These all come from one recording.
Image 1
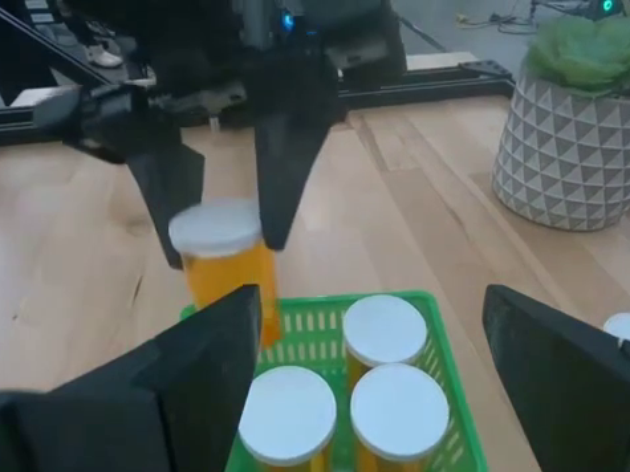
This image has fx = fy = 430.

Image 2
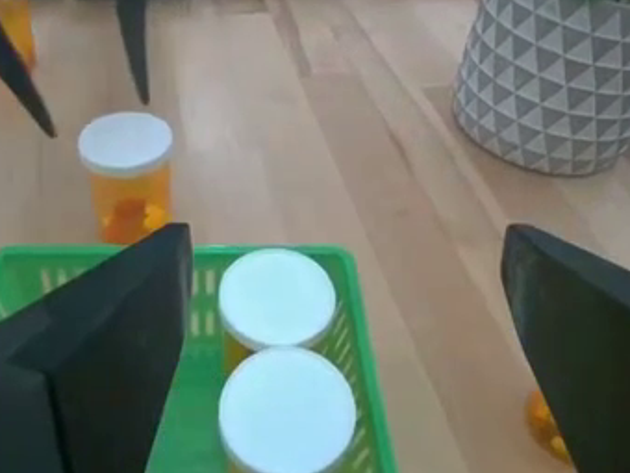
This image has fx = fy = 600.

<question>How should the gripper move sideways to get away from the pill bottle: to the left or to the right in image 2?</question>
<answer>right</answer>
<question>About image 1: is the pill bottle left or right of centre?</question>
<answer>left</answer>
